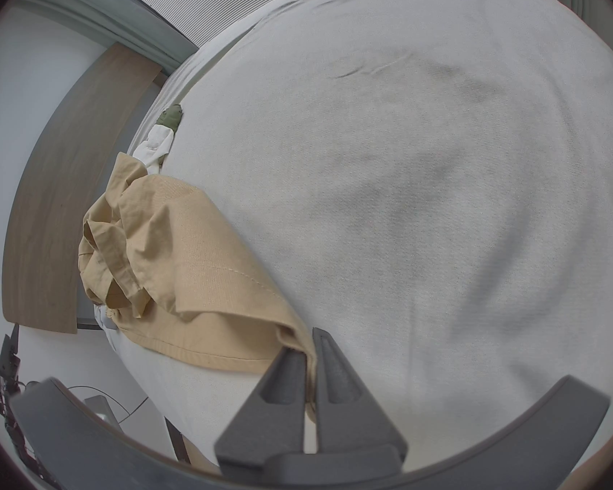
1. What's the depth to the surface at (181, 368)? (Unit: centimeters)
16.8 centimeters
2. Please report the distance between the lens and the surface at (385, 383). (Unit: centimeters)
8.8 centimeters
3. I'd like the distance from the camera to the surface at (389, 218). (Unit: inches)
4.1 inches
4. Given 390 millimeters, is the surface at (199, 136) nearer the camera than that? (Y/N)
Y
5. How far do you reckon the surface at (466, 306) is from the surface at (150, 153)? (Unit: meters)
0.500 meters
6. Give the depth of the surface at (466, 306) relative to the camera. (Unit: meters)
0.076 meters
